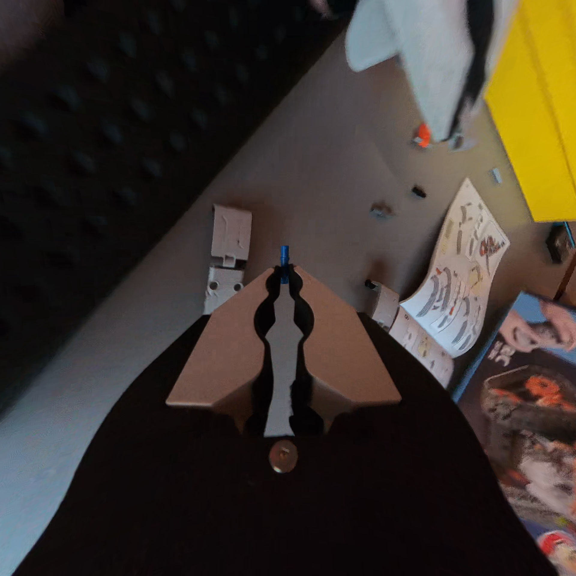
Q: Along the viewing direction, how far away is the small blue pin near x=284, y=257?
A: 14.3 cm.
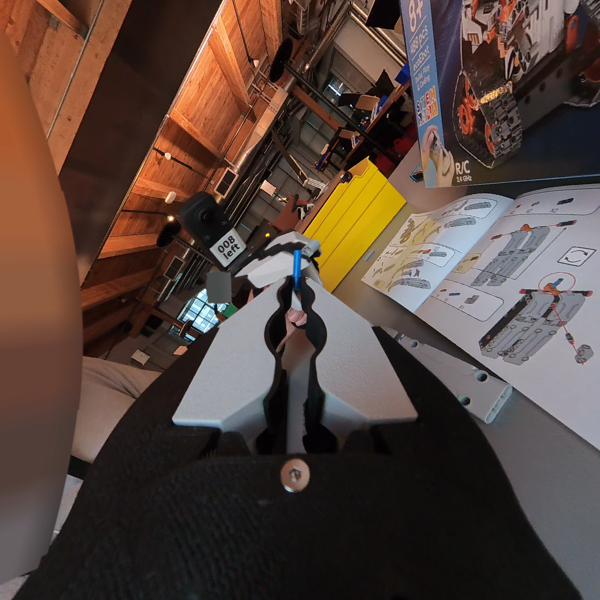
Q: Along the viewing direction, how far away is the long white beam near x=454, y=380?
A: 14.9 cm.
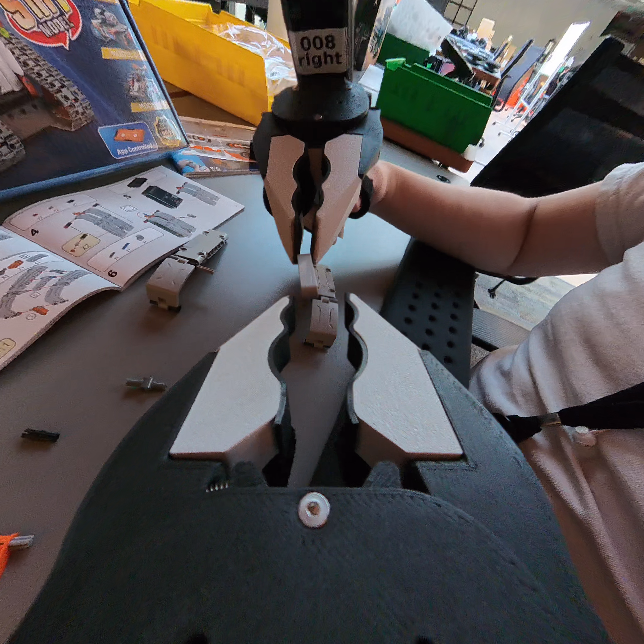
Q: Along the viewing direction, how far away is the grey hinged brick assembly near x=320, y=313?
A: 23.8 cm.
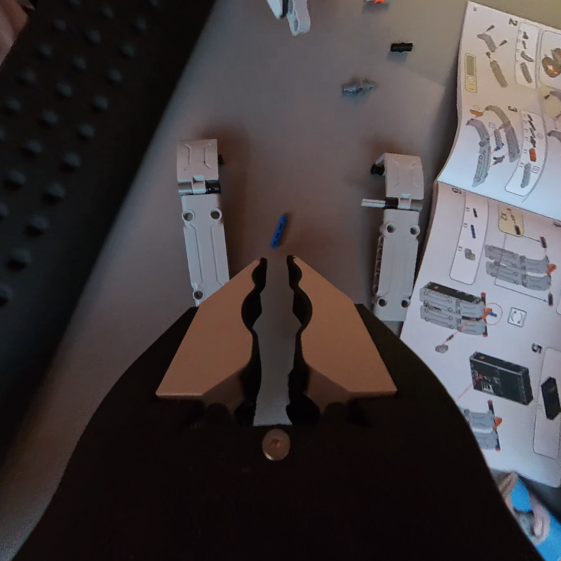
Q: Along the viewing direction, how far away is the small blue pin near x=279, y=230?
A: 16.4 cm.
